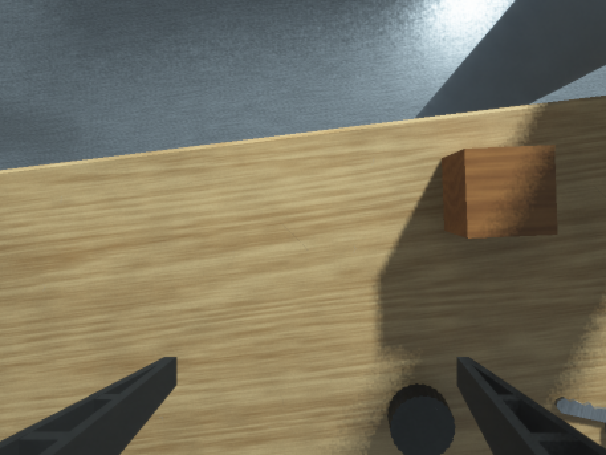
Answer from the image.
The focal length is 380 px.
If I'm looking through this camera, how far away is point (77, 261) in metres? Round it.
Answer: 0.20 m
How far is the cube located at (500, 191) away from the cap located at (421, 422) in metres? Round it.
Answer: 0.11 m
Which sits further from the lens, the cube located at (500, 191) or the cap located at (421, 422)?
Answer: The cap
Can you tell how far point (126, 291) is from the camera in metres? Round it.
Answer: 0.19 m
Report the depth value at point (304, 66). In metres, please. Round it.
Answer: 0.85 m
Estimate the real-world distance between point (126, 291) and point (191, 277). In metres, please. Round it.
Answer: 0.03 m
